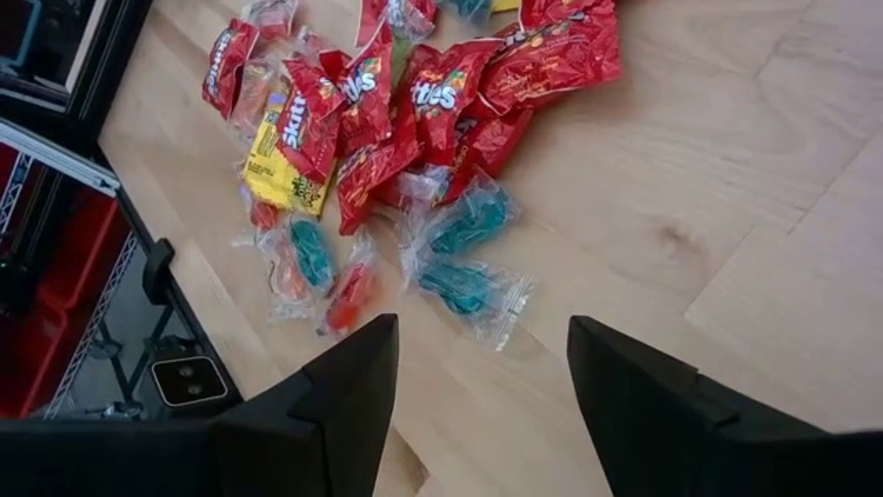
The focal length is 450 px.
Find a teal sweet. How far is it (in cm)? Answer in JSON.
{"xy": [313, 256], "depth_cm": 29.1}
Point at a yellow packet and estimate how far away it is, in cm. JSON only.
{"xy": [278, 184], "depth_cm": 31.8}
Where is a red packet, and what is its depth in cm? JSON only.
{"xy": [235, 43], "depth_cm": 37.5}
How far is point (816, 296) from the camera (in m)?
0.158
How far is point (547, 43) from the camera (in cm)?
20.7
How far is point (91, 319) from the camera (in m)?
1.660
